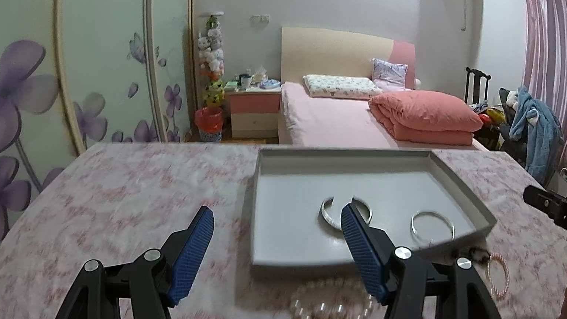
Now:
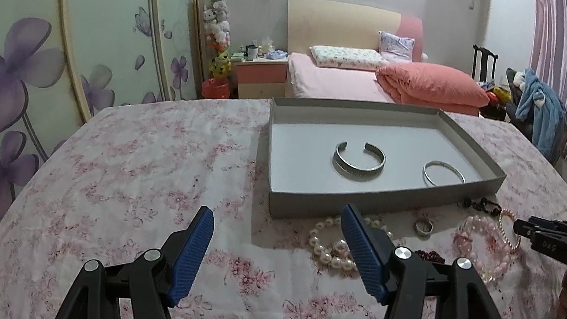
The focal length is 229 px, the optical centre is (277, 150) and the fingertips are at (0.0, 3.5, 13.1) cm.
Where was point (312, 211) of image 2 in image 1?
[294, 275]
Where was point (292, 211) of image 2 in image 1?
[274, 275]
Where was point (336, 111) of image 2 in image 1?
[324, 161]
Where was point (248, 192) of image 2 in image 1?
[233, 254]
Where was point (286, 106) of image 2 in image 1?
[273, 156]
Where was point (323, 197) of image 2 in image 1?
[303, 266]
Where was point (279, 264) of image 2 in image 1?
out of view
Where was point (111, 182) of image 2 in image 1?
[100, 231]
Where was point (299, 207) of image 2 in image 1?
[281, 274]
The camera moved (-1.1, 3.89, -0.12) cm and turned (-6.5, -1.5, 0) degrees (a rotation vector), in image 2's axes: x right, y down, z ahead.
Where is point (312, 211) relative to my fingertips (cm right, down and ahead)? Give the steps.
Same point in image 1: (294, 275)
Lens distortion: too large to triangulate
Depth ≈ 19.6 cm
Right of the camera ≈ 3.1 cm
Down from the camera ≈ 5.4 cm
From the fingertips = (right, down, depth) - fingertips = (3.1, 5.4, 19.6) - (0.0, 3.5, 13.1) = (3.1, 1.9, 6.5) cm
Between the fingers? no
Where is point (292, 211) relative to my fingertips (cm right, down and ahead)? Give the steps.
Same point in image 1: (274, 275)
Lens distortion: too large to triangulate
Depth ≈ 19.6 cm
Right of the camera ≈ 1.3 cm
Down from the camera ≈ 5.4 cm
From the fingertips = (right, down, depth) - fingertips = (1.3, 5.4, 19.6) - (0.0, 3.5, 13.1) = (1.3, 1.9, 6.5) cm
Between the fingers? no
